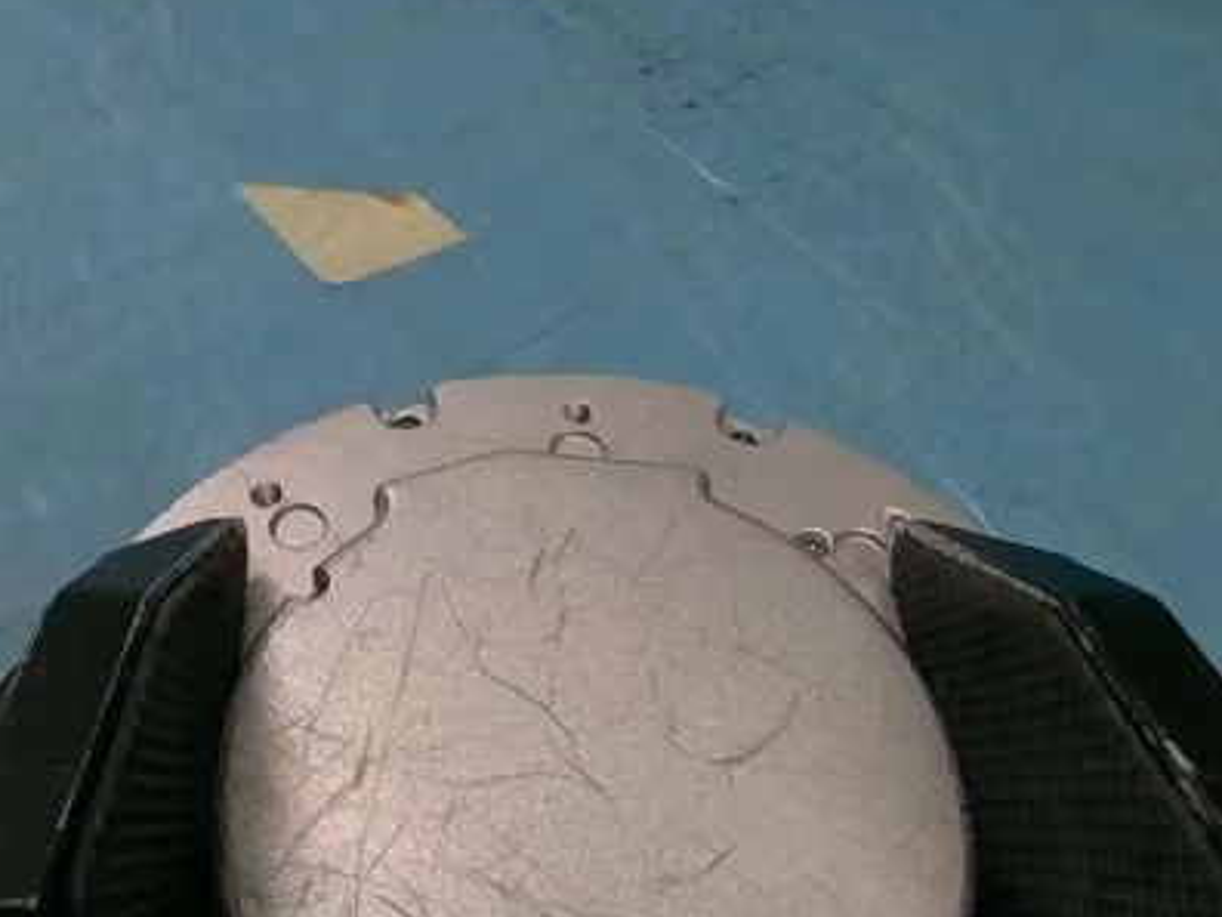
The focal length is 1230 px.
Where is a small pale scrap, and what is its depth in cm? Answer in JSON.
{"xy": [350, 236], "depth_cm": 17.9}
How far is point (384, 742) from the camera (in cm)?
8.6
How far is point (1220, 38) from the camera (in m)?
0.223
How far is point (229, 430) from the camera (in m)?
0.154
